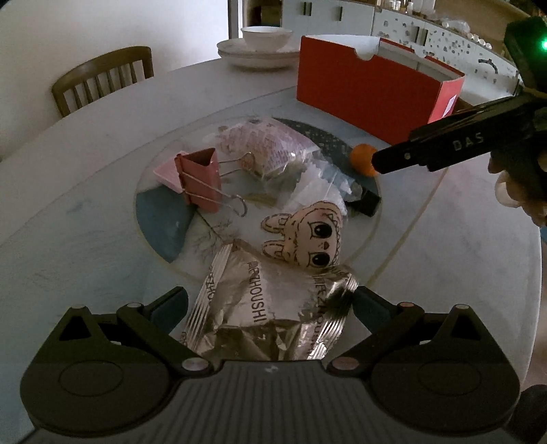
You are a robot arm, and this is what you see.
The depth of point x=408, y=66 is 0.419 m.
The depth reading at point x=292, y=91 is 0.404 m.
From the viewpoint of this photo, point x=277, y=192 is 0.230 m away.
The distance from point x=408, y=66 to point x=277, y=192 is 0.477 m.
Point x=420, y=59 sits 0.387 m from the camera.
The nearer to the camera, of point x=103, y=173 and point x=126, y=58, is point x=103, y=173.
